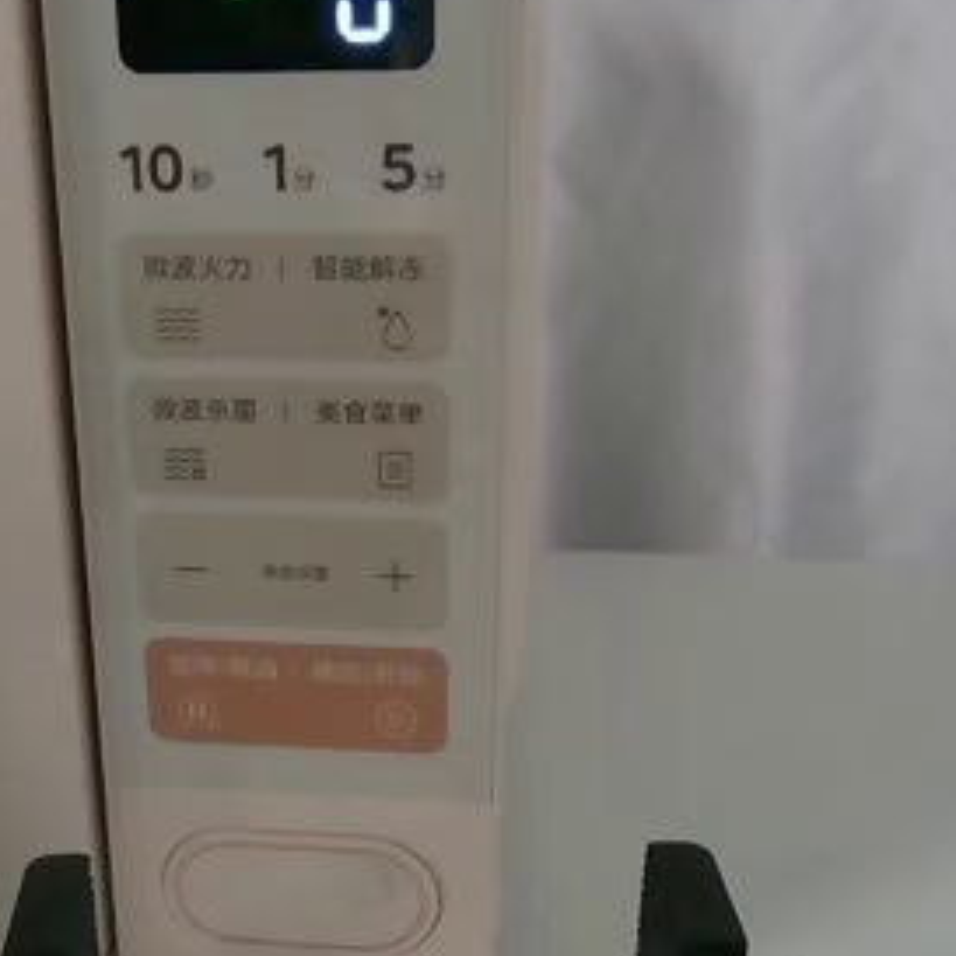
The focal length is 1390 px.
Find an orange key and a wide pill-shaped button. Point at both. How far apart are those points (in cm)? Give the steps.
Orange key: at (299, 698), depth ≈ 26.7 cm
Wide pill-shaped button: at (299, 891), depth ≈ 28.3 cm
Difference across the image ≈ 4.3 cm
Depth difference = 28.3 − 26.7 = 1.6 cm
Distance = √(difference across the image² + depth difference²) = √(4.3² + 1.6²) = 4.6 cm
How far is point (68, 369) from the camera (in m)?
0.255
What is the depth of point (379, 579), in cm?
25.7
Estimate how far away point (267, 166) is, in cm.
23.4
